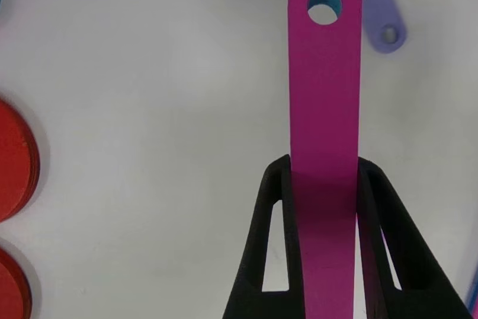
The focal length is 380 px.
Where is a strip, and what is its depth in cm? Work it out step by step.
Position in the image: (323, 93)
Endpoints: (291, 165), (357, 165)
Apparent size = 357 - 291 = 66 px
Actual size ~ 2.0 cm
Distance from the camera = focal length * actual size / apparent size = 380 * 2.0 / 66 = 11.5 cm
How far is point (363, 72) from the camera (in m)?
0.20
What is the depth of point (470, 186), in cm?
21.2
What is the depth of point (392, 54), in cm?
20.2
